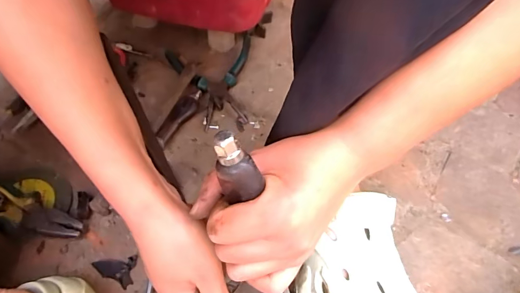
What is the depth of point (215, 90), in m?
0.552
